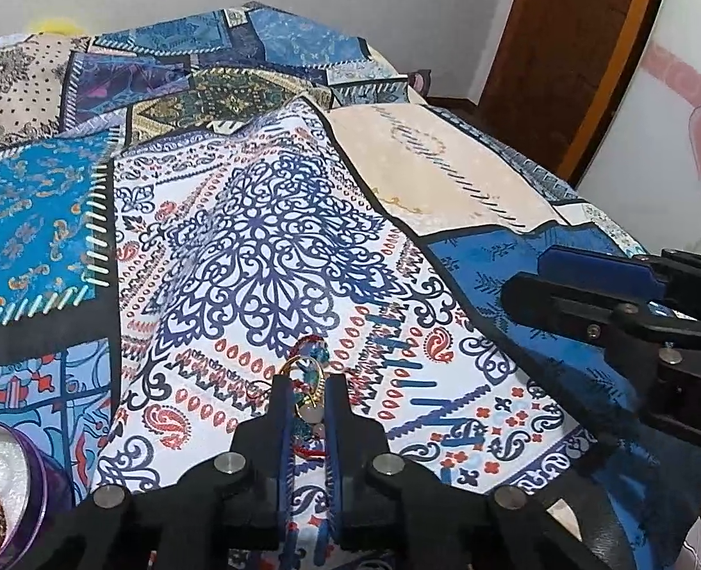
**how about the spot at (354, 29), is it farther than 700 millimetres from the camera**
Yep

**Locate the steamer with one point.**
No steamer in this image

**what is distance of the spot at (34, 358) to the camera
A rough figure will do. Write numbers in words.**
One hundred fifty-one millimetres

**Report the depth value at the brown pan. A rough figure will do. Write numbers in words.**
Brown pan not found

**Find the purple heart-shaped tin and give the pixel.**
(37, 490)

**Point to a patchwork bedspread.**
(259, 233)

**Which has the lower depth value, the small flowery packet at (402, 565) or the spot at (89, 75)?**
Not in this picture

